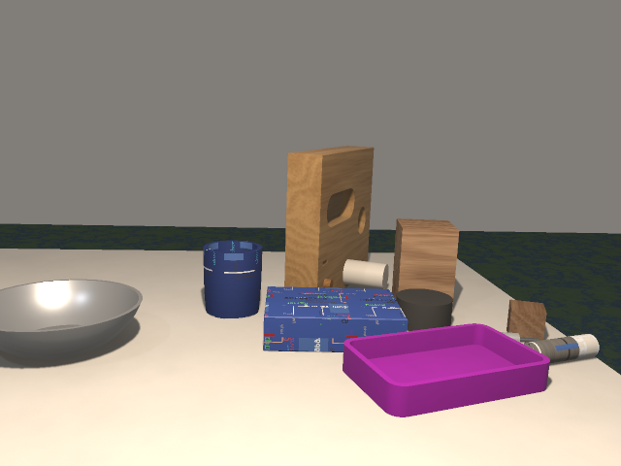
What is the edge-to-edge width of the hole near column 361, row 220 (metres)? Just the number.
0.031

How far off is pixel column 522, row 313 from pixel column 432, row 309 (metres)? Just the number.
0.075

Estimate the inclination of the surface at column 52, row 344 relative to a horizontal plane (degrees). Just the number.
56

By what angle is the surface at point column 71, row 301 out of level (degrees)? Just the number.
51

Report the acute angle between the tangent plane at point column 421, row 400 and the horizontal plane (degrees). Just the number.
90

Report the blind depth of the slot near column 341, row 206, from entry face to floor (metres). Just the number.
0.014

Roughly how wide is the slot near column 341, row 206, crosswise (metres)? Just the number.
0.032

